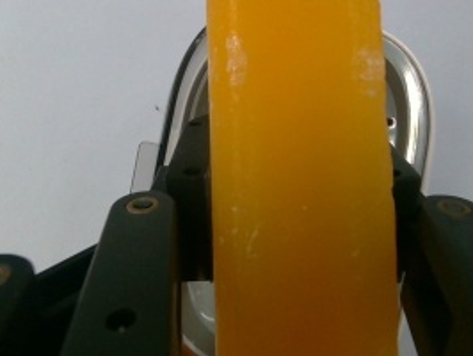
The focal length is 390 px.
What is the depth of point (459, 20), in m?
0.173
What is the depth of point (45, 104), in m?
0.191
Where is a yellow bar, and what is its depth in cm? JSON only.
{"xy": [301, 164], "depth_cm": 7.2}
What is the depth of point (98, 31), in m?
0.193
